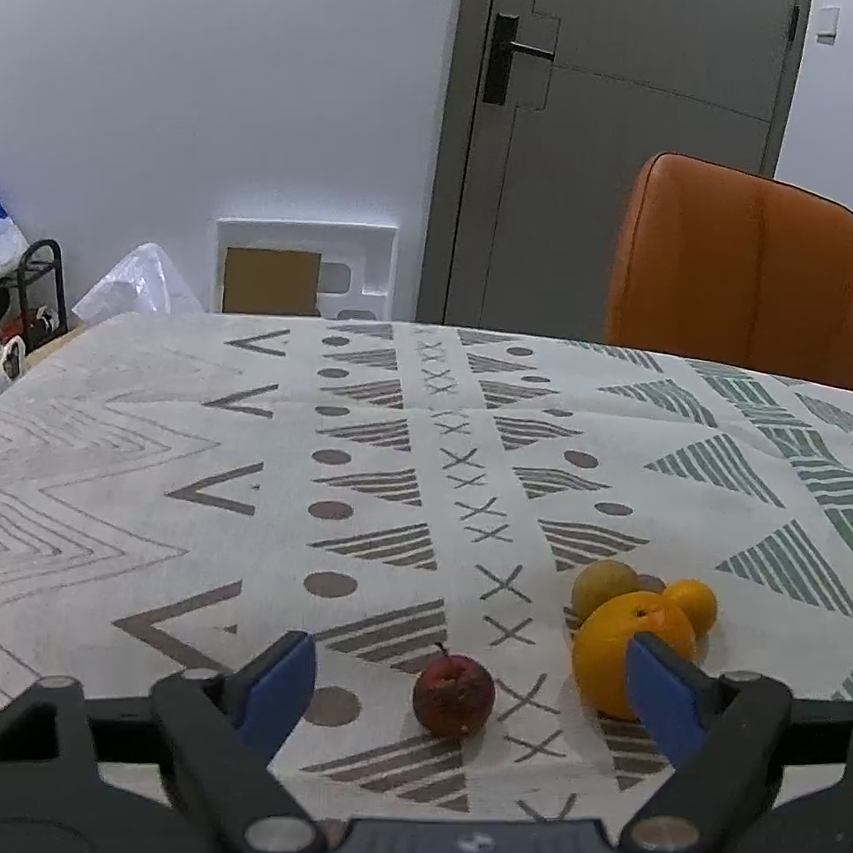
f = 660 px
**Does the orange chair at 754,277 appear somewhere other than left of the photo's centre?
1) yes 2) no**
1)

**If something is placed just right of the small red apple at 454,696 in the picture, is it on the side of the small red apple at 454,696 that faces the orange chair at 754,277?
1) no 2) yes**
2)

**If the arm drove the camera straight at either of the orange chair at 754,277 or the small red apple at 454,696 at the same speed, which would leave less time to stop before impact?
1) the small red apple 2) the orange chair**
1)

